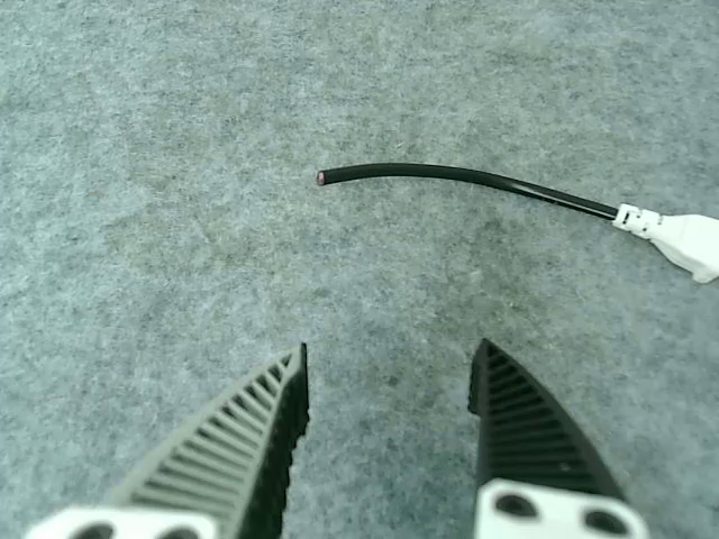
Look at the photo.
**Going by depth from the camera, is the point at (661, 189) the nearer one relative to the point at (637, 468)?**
No

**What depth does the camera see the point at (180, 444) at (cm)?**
9.1 cm

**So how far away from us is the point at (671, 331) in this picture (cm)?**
18.1 cm

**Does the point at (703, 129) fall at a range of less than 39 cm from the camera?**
Yes

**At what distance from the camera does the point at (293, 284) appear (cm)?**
19.2 cm

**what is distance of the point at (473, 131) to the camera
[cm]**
22.0 cm

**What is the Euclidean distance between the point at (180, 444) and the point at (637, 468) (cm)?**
14.5 cm

